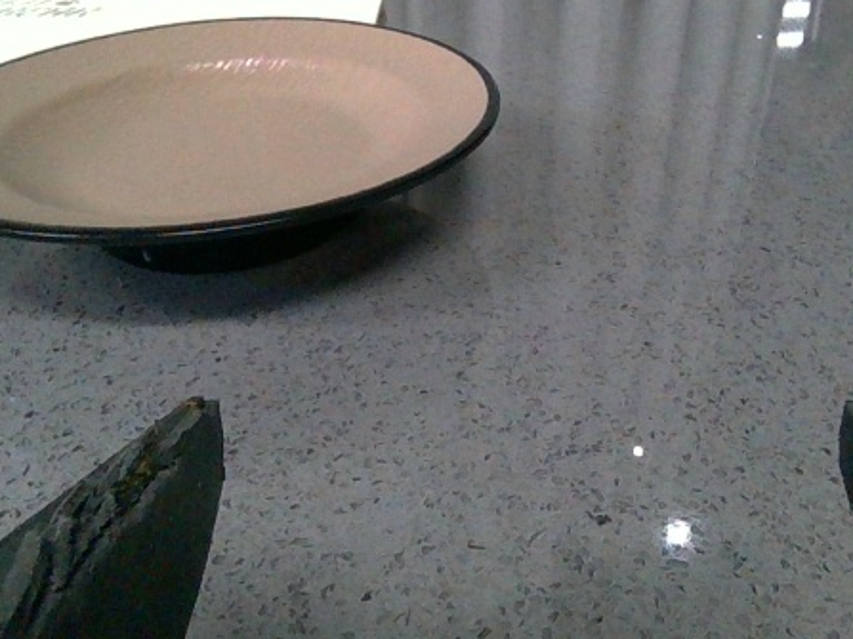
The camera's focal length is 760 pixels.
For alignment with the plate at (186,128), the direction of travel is left.
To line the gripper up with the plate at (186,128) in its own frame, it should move 0.13 m left and 0.06 m down.
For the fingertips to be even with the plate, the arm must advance 0.25 m.
